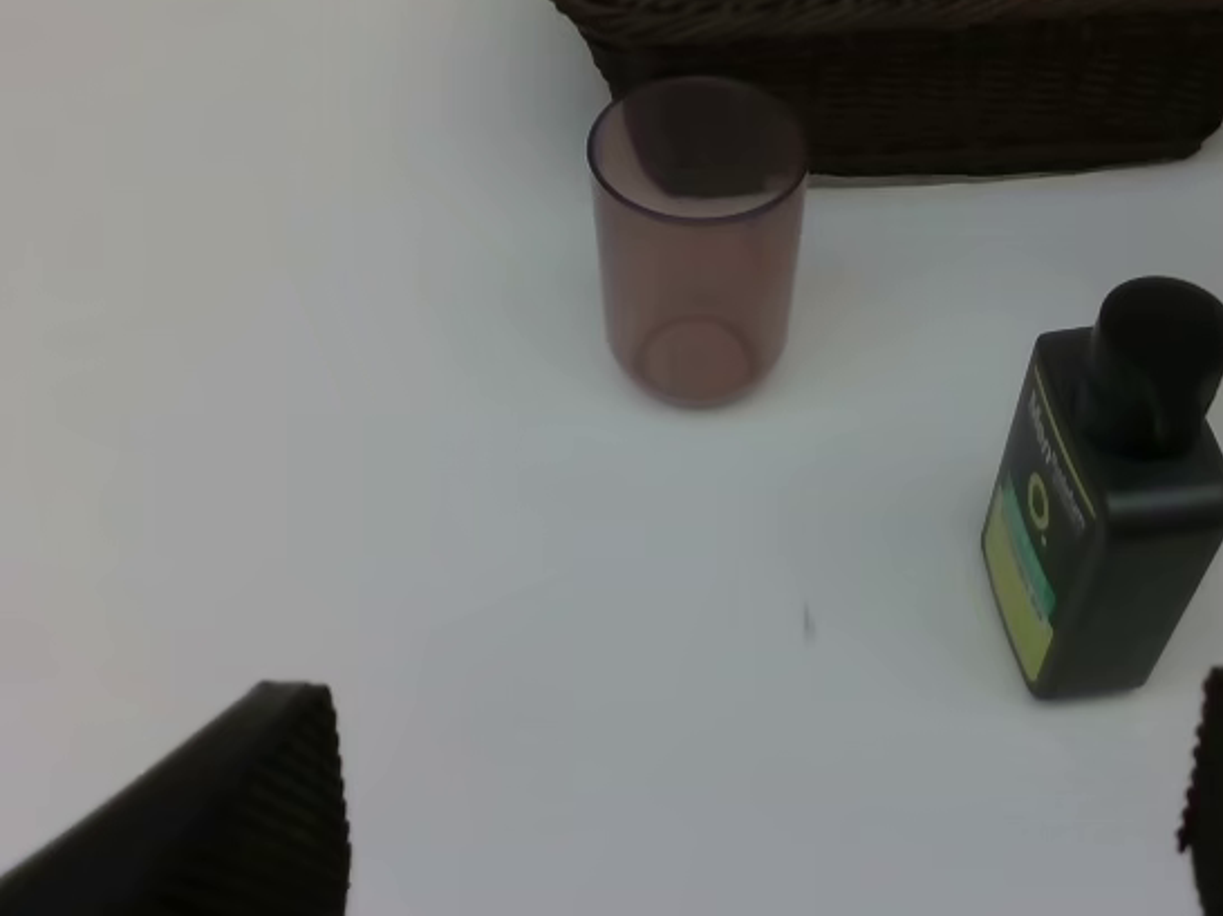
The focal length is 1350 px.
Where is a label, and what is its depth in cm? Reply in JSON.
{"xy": [1042, 511], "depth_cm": 37.3}
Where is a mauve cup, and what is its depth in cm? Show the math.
Position in the image: (695, 155)
Edge pixels: (689, 79), (723, 402)
Span in the image = √((723 − 689)² + (402 − 79)²) = 325 px
Actual span ≈ 10.8 cm
Depth = focal length × actual span ÷ span in the image = 1350 × 10.8 ÷ 325 = 44.9 cm
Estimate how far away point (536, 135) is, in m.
0.560
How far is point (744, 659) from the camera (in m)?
0.412
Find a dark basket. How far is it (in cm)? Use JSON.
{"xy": [912, 21], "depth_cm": 46.2}
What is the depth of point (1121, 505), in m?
0.330
